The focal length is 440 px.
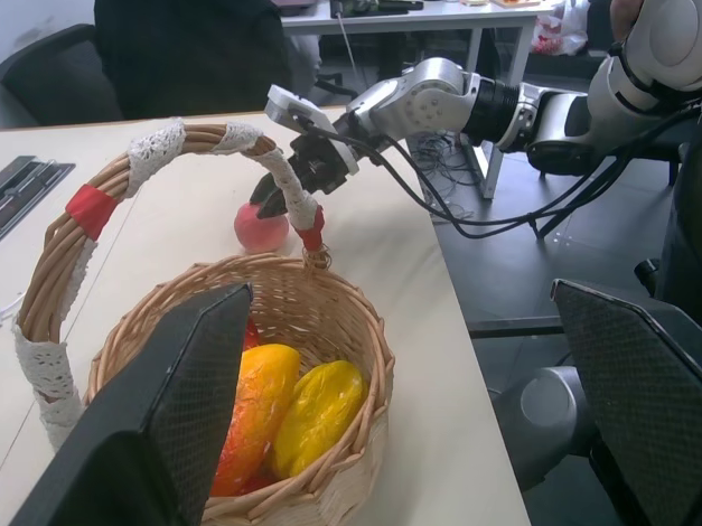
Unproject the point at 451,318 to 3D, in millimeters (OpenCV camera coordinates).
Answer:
(96, 53, 426)

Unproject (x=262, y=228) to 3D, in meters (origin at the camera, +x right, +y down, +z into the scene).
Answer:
(-0.092, -0.035, 0.460)

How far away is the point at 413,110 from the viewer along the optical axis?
410 mm

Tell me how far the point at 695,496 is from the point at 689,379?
1.6cm

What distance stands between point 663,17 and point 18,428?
0.563 m

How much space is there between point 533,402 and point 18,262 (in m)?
0.597

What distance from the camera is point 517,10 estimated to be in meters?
1.067

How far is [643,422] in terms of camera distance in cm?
7.2

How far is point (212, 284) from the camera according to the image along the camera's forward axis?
34.8 cm

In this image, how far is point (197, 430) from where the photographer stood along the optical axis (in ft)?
0.227

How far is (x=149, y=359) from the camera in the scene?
6.6 cm

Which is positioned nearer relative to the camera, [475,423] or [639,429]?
[639,429]

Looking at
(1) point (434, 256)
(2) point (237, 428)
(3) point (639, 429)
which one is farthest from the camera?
(1) point (434, 256)

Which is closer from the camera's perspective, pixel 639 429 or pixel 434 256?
pixel 639 429

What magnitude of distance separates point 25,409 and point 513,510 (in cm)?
39.5

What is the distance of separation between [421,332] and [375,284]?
0.073 metres

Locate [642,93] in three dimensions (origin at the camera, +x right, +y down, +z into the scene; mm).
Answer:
(217, -127, 327)

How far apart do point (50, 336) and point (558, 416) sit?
0.410m

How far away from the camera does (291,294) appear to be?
36.7cm

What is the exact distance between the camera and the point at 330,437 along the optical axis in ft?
0.942

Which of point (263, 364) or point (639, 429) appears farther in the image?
point (263, 364)

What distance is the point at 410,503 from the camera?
30.6cm

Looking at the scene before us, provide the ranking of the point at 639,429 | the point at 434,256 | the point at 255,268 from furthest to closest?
the point at 434,256 > the point at 255,268 > the point at 639,429
